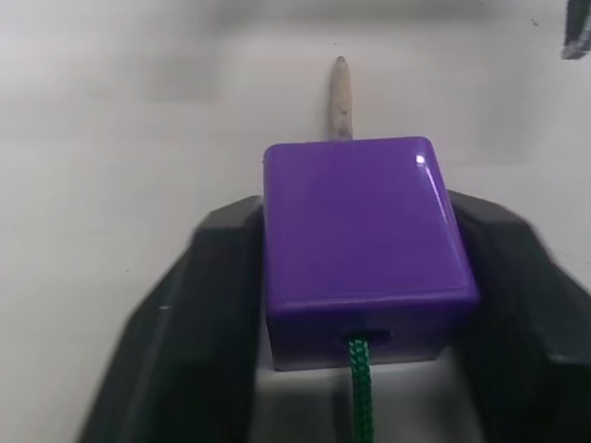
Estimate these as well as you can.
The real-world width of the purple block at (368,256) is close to 1.2 in.
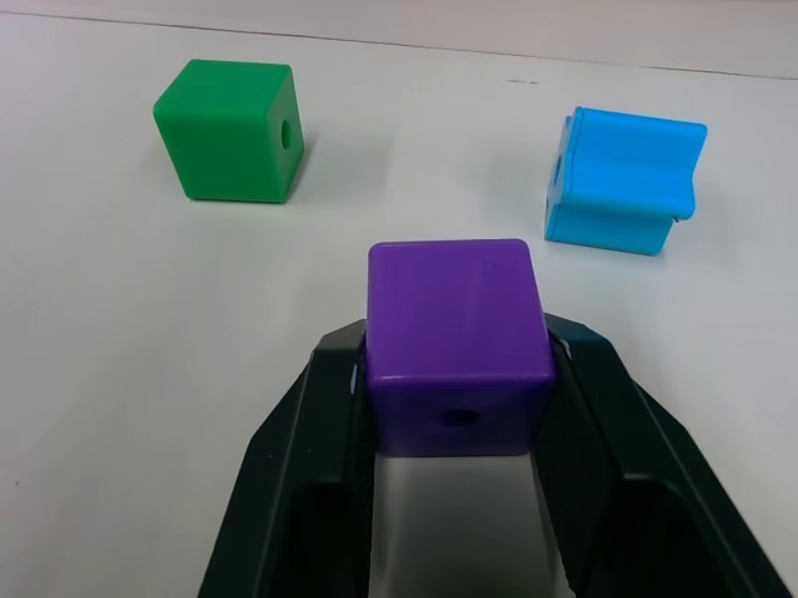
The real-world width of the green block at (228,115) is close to 1.6 in.
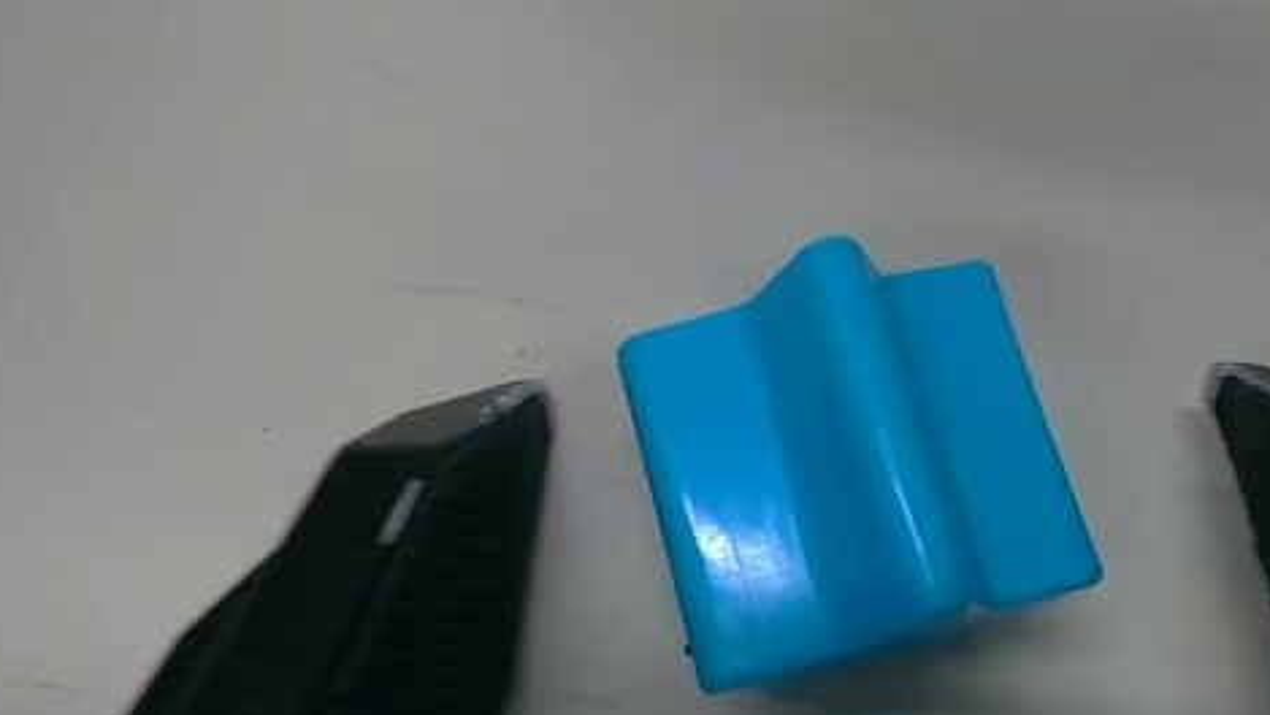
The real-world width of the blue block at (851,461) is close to 1.3 in.
